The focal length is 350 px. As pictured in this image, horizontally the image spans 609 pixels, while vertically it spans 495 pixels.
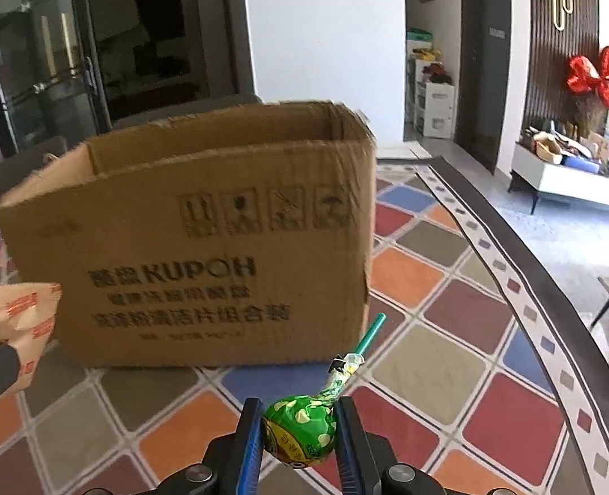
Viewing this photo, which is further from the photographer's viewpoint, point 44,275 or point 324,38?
point 324,38

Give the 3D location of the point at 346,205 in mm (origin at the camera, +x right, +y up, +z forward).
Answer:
(19, 20, 160)

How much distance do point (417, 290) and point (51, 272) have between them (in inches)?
11.01

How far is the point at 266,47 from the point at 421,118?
8.491ft

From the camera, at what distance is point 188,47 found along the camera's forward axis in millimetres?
1375

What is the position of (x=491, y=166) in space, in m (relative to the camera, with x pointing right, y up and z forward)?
(1.536, 0.735, 2.565)

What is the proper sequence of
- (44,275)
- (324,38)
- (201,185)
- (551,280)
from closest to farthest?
(201,185), (44,275), (551,280), (324,38)

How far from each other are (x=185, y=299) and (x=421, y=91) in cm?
365.6

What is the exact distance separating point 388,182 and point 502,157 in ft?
7.81

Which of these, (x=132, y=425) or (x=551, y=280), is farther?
(x=551, y=280)

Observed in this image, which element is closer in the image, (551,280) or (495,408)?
(495,408)

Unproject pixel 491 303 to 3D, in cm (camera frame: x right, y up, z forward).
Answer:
(16.3, -4.3, 26.9)

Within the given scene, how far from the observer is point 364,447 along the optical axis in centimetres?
7.7

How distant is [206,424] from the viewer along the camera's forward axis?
19.2 centimetres

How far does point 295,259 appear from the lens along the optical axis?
176 mm

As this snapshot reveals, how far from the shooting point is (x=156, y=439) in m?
0.18

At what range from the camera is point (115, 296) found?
0.19 metres

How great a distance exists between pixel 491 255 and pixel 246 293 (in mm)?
269

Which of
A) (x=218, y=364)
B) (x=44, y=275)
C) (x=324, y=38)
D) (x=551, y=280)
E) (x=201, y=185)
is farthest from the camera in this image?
(x=324, y=38)

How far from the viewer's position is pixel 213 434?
0.608 ft

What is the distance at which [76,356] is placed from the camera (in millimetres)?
219

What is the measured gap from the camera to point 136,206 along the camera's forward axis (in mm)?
155

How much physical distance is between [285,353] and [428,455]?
11.1 centimetres
